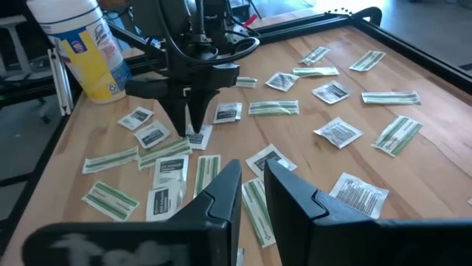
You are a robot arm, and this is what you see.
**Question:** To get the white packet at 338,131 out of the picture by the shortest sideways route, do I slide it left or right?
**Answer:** right

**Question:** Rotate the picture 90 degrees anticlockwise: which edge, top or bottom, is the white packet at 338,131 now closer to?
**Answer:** top

